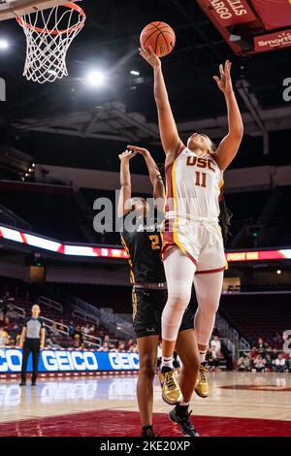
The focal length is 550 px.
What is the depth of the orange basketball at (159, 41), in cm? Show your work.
Edge pixels: (158, 21), (158, 57)
True span ≈ 29.2 cm
Span in pixels = 57 - 21 = 36 px
Distance = focal length * true span / span in pixels = 550 * 29.2 / 36 = 446.1 cm
